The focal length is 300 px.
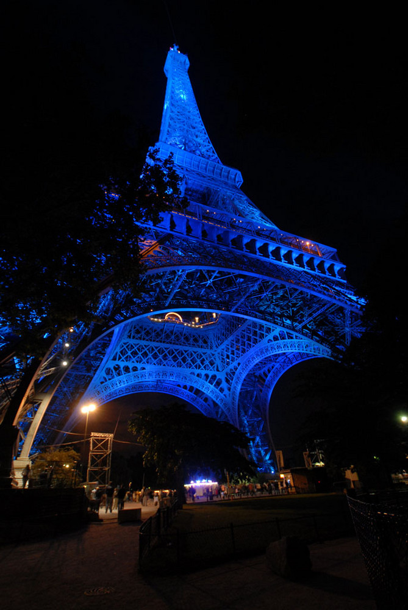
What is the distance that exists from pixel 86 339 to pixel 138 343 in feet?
66.2

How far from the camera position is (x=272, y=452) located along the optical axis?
4175 centimetres

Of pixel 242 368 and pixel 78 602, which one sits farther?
pixel 242 368

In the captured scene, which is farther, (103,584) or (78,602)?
(103,584)

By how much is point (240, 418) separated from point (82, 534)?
109ft

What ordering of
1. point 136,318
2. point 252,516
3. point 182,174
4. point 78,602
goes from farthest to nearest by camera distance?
1. point 182,174
2. point 136,318
3. point 252,516
4. point 78,602

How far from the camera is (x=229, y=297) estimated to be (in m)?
30.6

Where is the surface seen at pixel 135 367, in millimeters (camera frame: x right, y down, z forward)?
(-9184, 8330, 39750)

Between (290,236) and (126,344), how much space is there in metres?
24.8

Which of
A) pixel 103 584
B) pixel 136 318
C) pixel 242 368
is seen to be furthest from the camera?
pixel 242 368

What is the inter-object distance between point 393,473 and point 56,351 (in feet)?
64.7

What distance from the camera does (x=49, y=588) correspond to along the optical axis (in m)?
5.55

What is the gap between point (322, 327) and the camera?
98.3ft

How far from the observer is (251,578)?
567 cm

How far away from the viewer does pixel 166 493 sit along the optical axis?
36.6m

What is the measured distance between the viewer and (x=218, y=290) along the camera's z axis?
29.4 metres

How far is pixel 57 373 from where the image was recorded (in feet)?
73.9

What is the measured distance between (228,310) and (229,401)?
61.0 feet

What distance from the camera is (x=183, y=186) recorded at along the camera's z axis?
1329 inches

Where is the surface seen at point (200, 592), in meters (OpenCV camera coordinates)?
(-0.05, 4.98, 5.18)

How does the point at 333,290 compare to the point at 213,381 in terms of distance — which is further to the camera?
the point at 213,381

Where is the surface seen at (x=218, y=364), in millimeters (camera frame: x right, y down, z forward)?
(2174, 8833, 44312)

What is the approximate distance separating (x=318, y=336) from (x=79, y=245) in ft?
80.0
